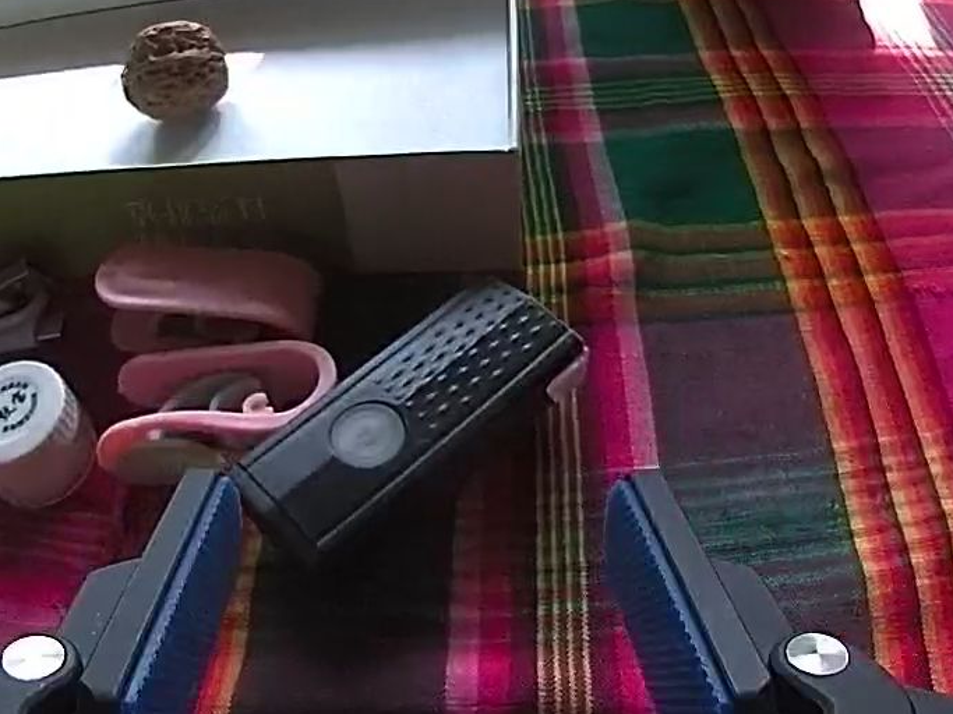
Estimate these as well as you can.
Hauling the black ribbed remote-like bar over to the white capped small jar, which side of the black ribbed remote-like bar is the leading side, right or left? left
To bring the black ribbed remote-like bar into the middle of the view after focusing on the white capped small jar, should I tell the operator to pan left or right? right
